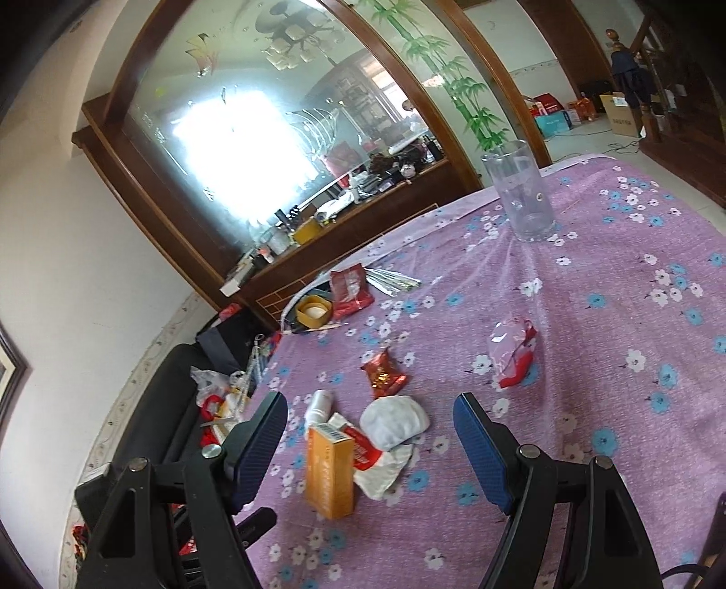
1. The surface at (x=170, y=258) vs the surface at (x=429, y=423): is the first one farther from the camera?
Yes.
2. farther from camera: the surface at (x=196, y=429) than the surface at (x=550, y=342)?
Yes.
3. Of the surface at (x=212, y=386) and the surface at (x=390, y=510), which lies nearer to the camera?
The surface at (x=390, y=510).
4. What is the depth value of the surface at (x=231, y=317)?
128.5 cm.
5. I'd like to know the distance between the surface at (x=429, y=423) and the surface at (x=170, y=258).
165.0 cm.
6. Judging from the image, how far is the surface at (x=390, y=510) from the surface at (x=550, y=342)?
23.9 cm.
